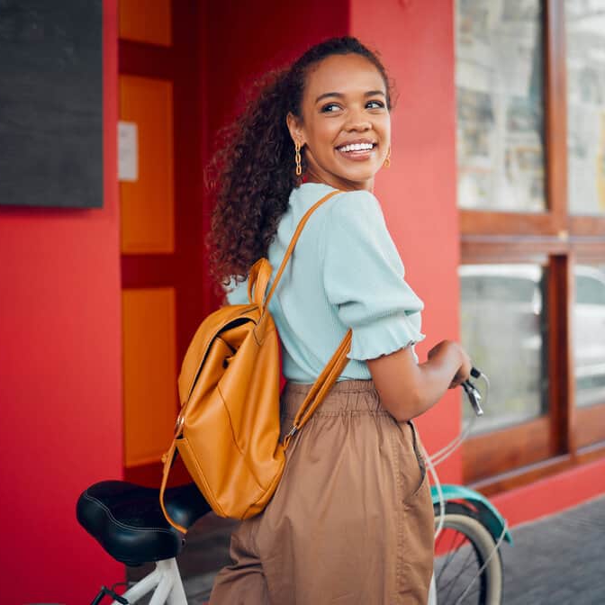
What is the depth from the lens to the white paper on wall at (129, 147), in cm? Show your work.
Edge pixels: (128, 121), (128, 182)
Actual size across the line of sight ≈ 31.1 cm
Apparent size = 182 - 121 = 61 px
Focal length ≈ 830 px
Depth = focal length * actual size / apparent size = 830 * 31.1 / 61 = 423.2 cm
